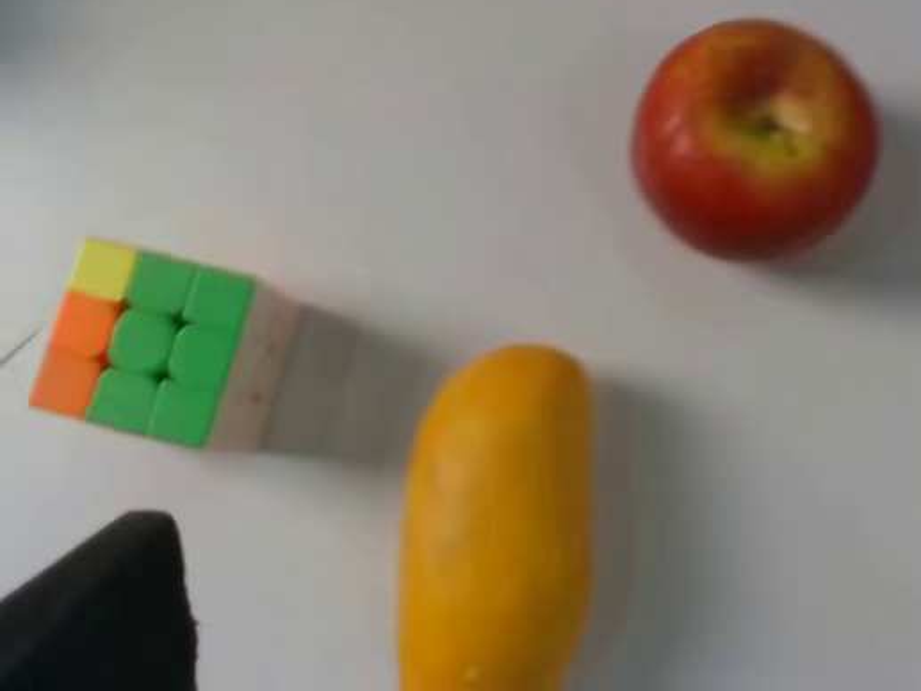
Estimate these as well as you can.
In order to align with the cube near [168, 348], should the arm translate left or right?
Left.
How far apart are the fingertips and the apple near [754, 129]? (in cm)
About 25.9 cm.
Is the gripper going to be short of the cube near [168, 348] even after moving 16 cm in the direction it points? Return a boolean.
True
